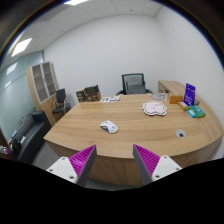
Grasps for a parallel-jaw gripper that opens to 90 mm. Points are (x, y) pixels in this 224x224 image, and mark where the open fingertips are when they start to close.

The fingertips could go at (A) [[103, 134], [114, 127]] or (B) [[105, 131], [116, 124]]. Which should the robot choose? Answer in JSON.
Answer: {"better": "B", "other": "finger_hits_object"}

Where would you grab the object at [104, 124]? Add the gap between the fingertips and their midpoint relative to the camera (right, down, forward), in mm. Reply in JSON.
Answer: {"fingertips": [[105, 132], [116, 124]], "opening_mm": 87, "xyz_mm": [-4, 99, 508]}

